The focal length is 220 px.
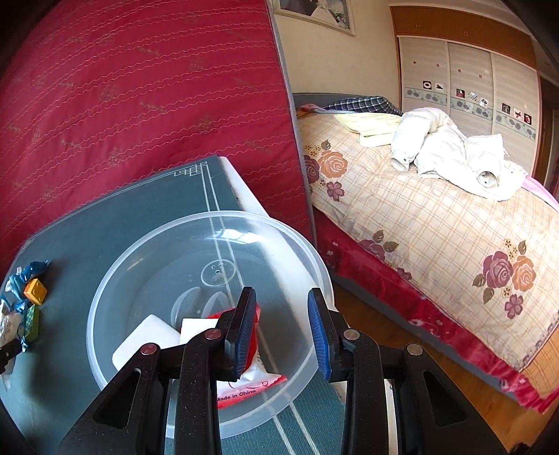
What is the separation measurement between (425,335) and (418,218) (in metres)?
0.463

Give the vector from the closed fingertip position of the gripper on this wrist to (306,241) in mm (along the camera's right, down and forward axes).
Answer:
(23, -33, 63)

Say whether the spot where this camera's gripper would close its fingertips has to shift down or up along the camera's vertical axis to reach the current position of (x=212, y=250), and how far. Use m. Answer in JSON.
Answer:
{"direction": "up", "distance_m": 0.022}

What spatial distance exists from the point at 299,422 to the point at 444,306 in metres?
0.722

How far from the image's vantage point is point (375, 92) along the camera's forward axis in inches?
80.64

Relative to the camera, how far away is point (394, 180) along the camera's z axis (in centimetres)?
71.4

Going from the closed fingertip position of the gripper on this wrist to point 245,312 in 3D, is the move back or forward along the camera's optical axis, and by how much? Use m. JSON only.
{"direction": "back", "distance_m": 0.035}

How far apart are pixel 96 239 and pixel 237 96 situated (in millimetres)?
586

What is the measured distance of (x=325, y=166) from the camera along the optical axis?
0.834 metres

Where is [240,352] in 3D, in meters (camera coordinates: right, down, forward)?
(-0.015, 0.044, 0.073)

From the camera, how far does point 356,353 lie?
0.213 feet

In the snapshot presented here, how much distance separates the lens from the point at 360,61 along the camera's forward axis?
5.639 feet

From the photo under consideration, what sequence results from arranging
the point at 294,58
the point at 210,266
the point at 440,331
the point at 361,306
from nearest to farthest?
the point at 210,266
the point at 440,331
the point at 361,306
the point at 294,58

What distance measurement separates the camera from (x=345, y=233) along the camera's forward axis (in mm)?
851

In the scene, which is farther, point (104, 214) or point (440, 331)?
point (440, 331)

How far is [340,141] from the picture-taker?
84.3 cm

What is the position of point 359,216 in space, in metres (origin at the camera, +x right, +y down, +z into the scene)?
(0.306, -0.083, 0.790)

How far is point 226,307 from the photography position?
0.594 feet

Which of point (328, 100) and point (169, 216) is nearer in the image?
point (169, 216)

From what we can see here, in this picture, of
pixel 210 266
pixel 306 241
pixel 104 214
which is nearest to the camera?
pixel 306 241

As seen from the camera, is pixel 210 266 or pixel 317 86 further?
pixel 317 86

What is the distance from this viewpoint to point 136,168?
532 millimetres

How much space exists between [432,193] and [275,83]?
0.675 m

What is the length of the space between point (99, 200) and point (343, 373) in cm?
63.7

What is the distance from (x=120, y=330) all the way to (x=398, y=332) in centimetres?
95.4

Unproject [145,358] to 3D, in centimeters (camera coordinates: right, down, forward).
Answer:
(-5.0, 4.5, 5.9)

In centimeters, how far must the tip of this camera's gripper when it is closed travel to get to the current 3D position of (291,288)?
6.8
